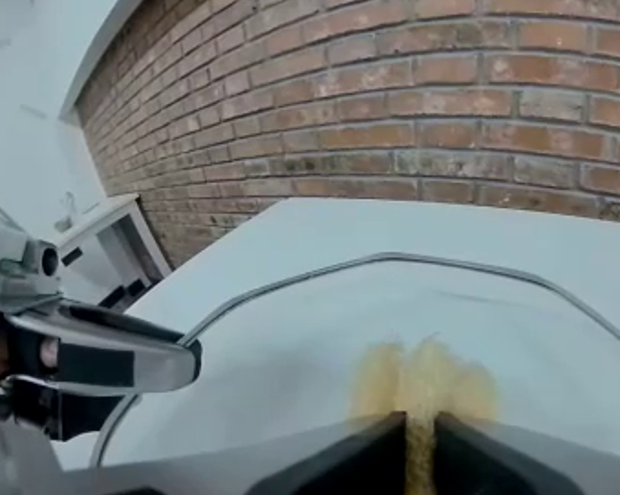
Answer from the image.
distant one of the lid near (598, 362), the surface at (511, 194): surface at (511, 194)
the surface at (218, 357) or the surface at (401, 86) nearer camera: surface at (218, 357)
distant one of the surface at (361, 72), the surface at (617, 298): surface at (361, 72)
the surface at (556, 148) or the surface at (459, 105) in front: surface at (556, 148)
